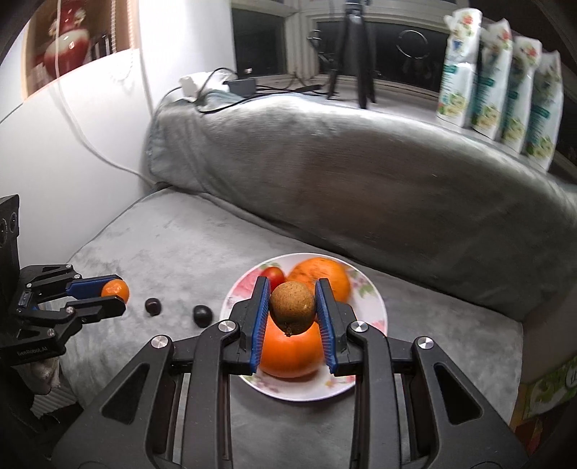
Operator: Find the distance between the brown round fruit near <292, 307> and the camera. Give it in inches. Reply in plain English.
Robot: 4.0 inches from the camera.
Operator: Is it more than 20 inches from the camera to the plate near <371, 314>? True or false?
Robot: false
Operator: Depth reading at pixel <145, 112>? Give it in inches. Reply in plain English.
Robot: I'd say 16.2 inches.
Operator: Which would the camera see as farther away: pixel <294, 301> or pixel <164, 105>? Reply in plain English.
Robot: My answer is pixel <164, 105>.
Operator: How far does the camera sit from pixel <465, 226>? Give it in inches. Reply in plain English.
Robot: Pixel <465, 226> sits about 7.5 inches away.
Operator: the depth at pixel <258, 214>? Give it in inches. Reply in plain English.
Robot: That's 15.4 inches.
